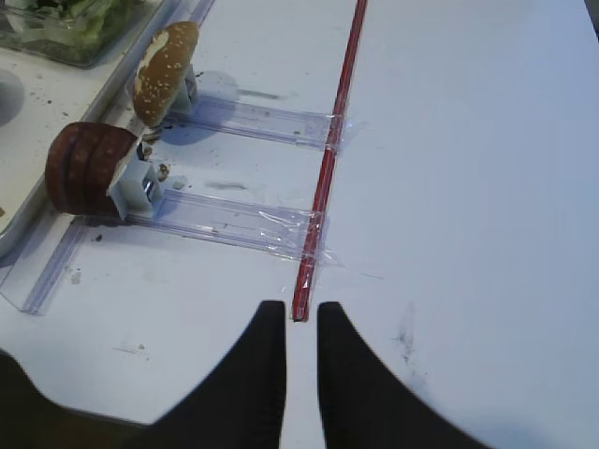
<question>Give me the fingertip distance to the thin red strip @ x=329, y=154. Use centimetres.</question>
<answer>27.8 centimetres</answer>
